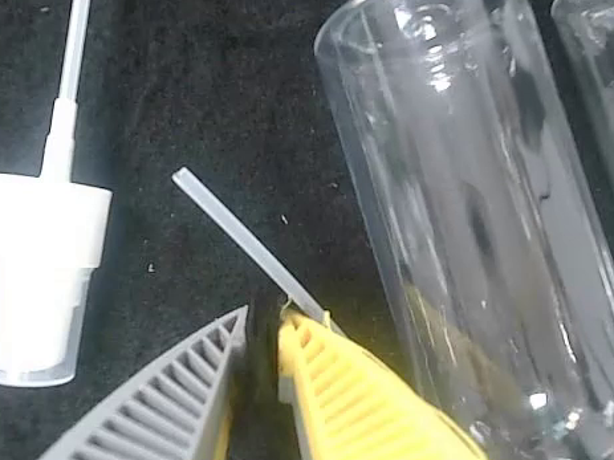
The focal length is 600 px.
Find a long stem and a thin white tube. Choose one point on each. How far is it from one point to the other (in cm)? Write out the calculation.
Long stem: pixel (77, 35), depth ≈ 14.9 cm
Thin white tube: pixel (231, 233), depth ≈ 14.3 cm
Gap across the image ≈ 6.2 cm
Depth gap = 14.9 − 14.3 = 0.6 cm
Total distance = √(gap across the image² + depth gap²) = √(6.2² + 0.6²) = 6.2 cm
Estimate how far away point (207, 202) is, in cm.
14.4
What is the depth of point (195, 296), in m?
0.142
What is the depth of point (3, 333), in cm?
12.8
